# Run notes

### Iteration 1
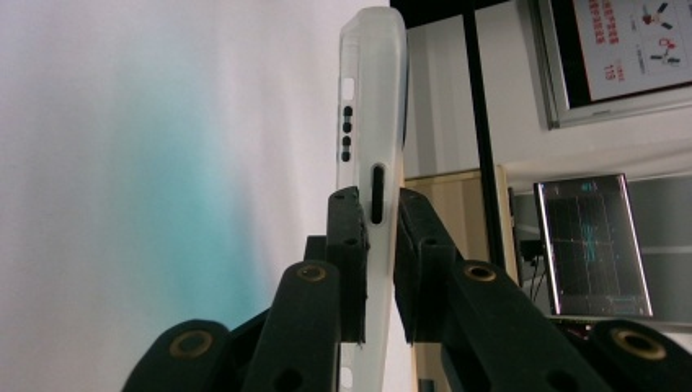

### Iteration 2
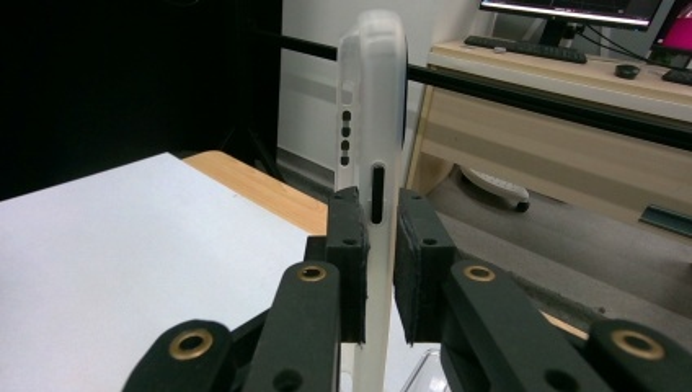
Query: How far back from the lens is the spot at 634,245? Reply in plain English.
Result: It's 162.2cm away.
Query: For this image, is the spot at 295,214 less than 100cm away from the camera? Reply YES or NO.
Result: YES
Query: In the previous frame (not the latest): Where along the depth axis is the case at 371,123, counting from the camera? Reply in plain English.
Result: I'd say 8.4cm.
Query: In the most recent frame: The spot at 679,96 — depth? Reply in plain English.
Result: The depth is 94.5cm.
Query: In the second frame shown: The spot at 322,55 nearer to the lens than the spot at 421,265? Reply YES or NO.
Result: NO
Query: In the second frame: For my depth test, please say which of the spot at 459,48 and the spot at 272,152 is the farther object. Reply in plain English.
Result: The farther one is the spot at 272,152.
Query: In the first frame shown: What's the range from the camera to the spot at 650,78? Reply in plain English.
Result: Roughly 119.2cm from the viewpoint.
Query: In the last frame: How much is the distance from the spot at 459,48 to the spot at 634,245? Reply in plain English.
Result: Close to 124.5cm.
